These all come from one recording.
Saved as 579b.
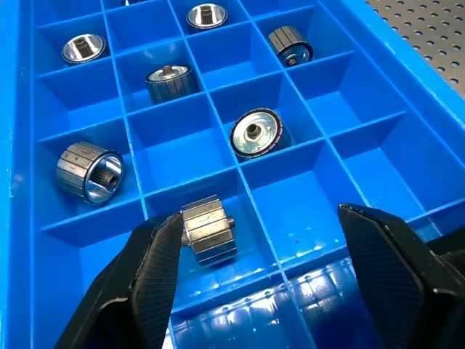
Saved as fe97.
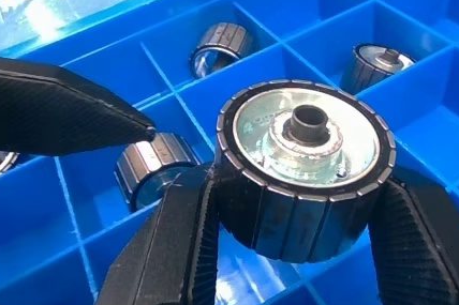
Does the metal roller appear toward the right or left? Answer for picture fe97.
right
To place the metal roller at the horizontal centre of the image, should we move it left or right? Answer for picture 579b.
right
